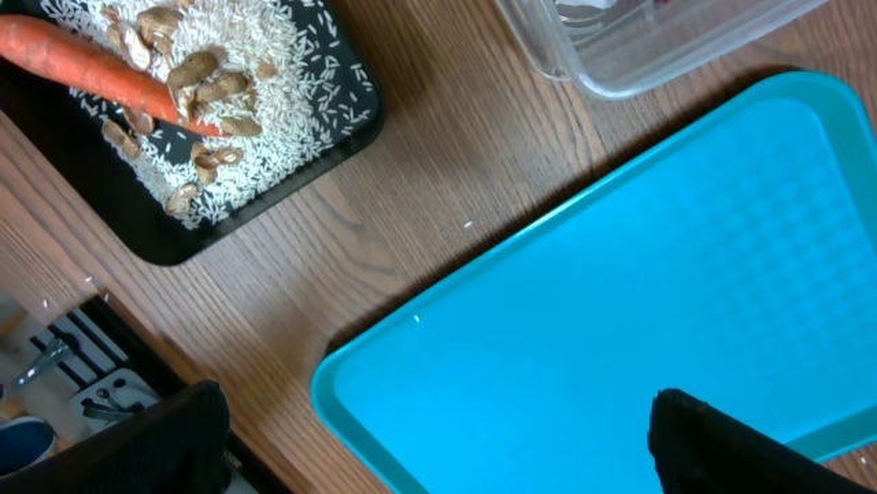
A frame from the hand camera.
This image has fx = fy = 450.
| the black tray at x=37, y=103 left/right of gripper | left |
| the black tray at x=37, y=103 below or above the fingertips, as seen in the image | above |
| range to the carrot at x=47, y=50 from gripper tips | 301 mm |
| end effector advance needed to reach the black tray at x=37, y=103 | 213 mm |
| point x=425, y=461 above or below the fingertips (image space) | below |
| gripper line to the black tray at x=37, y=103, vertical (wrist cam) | up 33 mm |
